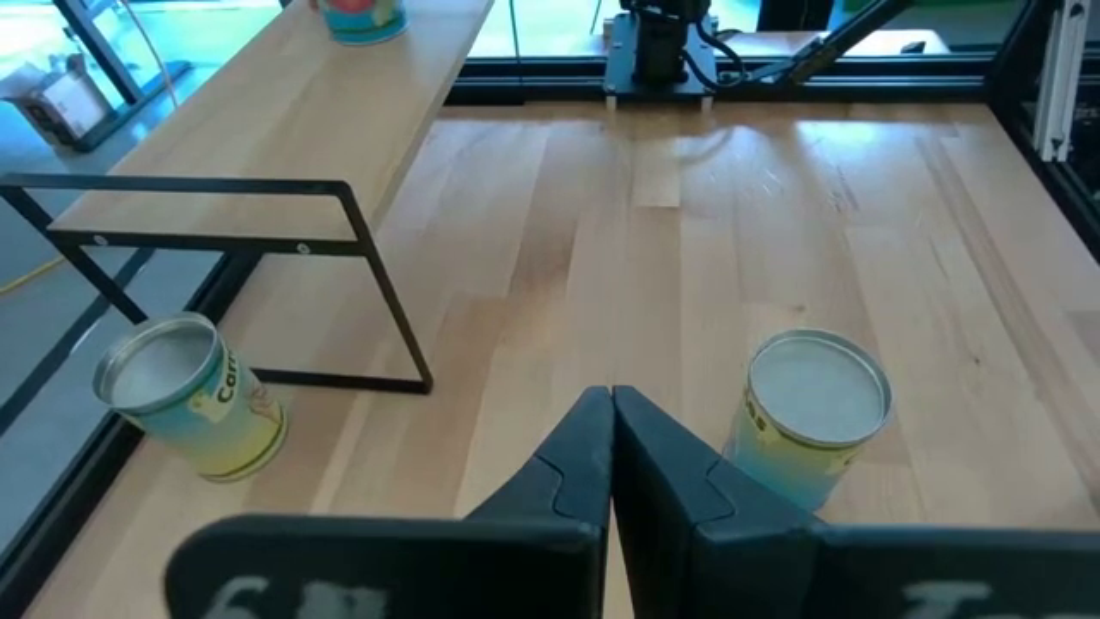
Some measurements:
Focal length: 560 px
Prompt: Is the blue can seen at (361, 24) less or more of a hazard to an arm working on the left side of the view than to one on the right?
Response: more

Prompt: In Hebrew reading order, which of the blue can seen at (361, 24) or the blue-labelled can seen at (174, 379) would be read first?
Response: the blue can

